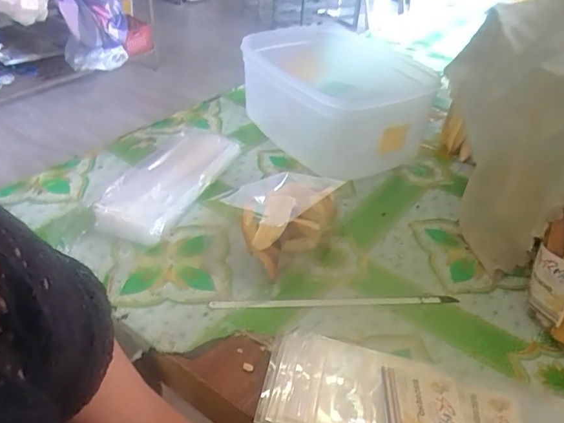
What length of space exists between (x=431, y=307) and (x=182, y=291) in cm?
29.8

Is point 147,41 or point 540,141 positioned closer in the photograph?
point 540,141

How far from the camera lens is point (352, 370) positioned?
467mm

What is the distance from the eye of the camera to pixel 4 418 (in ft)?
0.575

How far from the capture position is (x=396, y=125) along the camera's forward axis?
71.5 cm

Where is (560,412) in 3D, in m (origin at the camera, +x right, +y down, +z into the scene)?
(0.272, 0.196, 0.467)

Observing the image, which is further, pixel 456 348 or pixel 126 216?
pixel 126 216

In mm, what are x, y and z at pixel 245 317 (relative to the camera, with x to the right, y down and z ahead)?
(-40, 118, 529)

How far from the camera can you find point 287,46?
101.2cm

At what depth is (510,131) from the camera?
1.946 ft

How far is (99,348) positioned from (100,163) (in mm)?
547

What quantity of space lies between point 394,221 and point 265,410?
377 mm

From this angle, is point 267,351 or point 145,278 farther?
point 145,278

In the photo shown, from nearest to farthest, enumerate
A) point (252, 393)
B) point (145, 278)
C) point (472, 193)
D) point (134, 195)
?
point (252, 393)
point (145, 278)
point (134, 195)
point (472, 193)

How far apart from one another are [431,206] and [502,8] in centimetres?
35.6

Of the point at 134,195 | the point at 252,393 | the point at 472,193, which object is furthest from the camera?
the point at 472,193

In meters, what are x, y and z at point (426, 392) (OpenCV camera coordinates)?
(0.137, 0.173, 0.456)

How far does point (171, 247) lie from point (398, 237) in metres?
0.315

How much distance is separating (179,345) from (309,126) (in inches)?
15.46

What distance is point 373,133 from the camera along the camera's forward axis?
0.737m

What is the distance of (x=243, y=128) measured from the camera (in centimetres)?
94.6

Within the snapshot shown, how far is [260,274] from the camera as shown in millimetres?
610

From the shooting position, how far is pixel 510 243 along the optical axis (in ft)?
2.092
